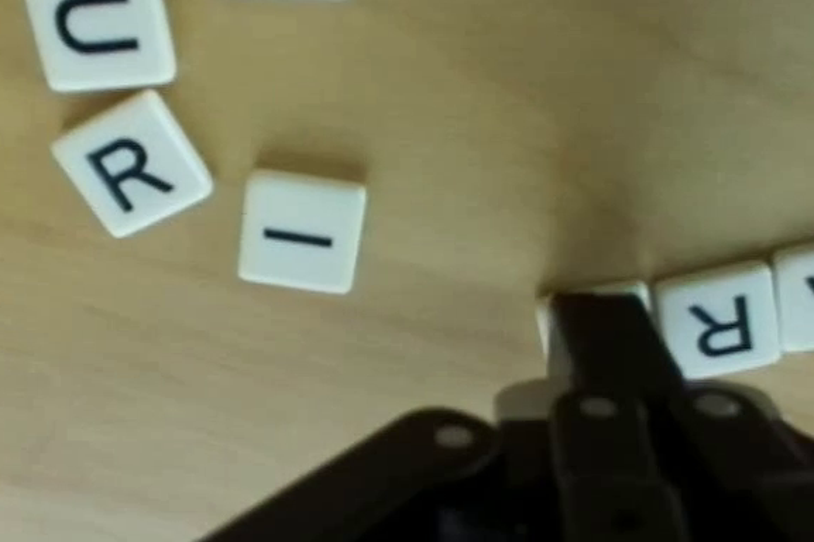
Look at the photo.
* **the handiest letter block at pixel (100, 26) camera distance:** 14.8 cm
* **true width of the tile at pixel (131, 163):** 1.9 cm
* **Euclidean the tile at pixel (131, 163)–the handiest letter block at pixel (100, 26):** 2.2 cm
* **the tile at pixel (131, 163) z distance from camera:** 15.9 cm
